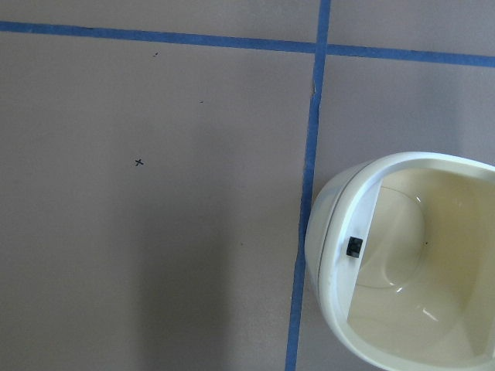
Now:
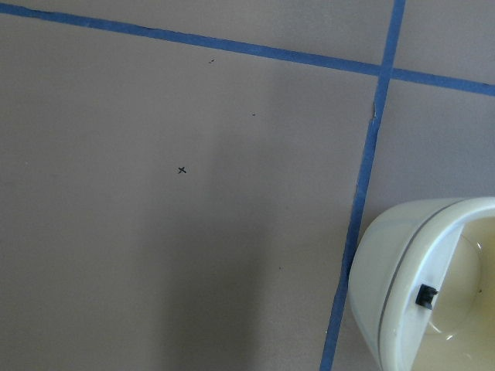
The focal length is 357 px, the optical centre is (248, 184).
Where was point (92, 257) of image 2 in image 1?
[62, 255]
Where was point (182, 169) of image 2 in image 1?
[139, 161]
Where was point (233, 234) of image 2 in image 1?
[194, 217]
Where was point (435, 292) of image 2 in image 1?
[362, 242]
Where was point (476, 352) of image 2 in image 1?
[426, 299]
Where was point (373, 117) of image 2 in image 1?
[314, 93]
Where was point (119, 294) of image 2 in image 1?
[93, 286]
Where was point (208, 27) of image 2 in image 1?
[148, 21]
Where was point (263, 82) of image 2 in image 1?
[207, 69]
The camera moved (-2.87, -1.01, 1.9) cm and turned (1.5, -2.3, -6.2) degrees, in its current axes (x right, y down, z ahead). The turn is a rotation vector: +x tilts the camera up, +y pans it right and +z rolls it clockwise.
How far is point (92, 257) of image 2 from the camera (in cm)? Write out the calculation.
Match in image 1: (62, 255)
Lens distortion: small
With the camera's turn undone = (62, 255) rotated by (-1.5, 2.3, 6.2) degrees = (72, 244)
Disparity in x = 72 - 92 = -20 px
Pixels from centre = 72 - 248 = -176 px
Depth = (focal length * move right - pixels from centre * move ahead) / disparity = (357 * (-2.87) - (-176) * 1.9) / (-20) = (-1024.59 - (-334.4)) / (-20) = -690.19 / (-20) = 34.5 cm
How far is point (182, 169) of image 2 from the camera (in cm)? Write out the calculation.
Match in image 1: (139, 161)
Lens distortion: small
With the camera's turn undone = (139, 161) rotated by (-1.5, 2.3, 6.2) degrees = (157, 160)
Disparity in x = 157 - 182 = -25 px
Pixels from centre = 157 - 248 = -91 px
Depth = (focal length * move right - pixels from centre * move ahead) / disparity = (357 * (-2.87) - (-91) * 1.9) / (-25) = (-1024.59 - (-172.9)) / (-25) = -851.69 / (-25) = 34.1 cm
